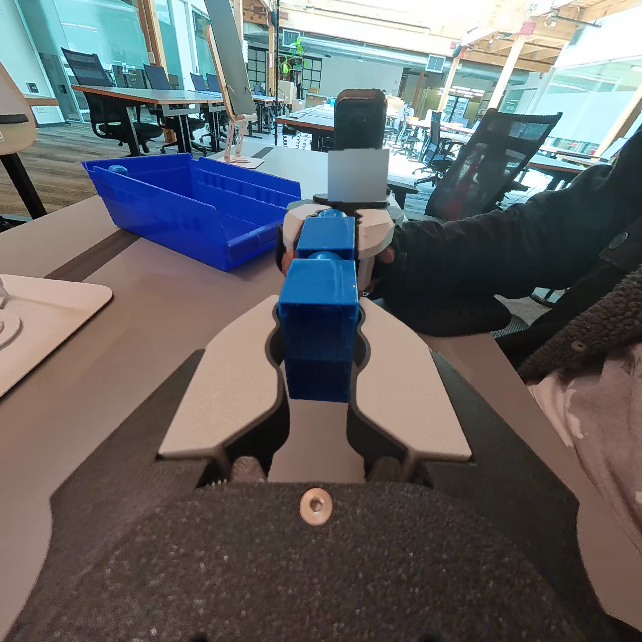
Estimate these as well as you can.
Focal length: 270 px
The spot at pixel (404, 404) is it farther from camera than the spot at pixel (174, 122)?
[a] Yes
[b] No
Answer: [b] No
Say the depth of the spot at pixel (42, 545).
[a] 16.0 cm
[b] 62.1 cm
[c] 31.6 cm
Answer: [a] 16.0 cm
Is the spot at pixel (427, 182) nearer to the point the photo was taken from than the spot at pixel (598, 541)?
[a] Yes
[b] No
Answer: [b] No
Estimate, in the real 3D scene, the distance from the spot at pixel (610, 398) to the spot at pixel (323, 417).
[a] 26.4 cm
[b] 16.7 cm
[c] 41.6 cm
Answer: [a] 26.4 cm
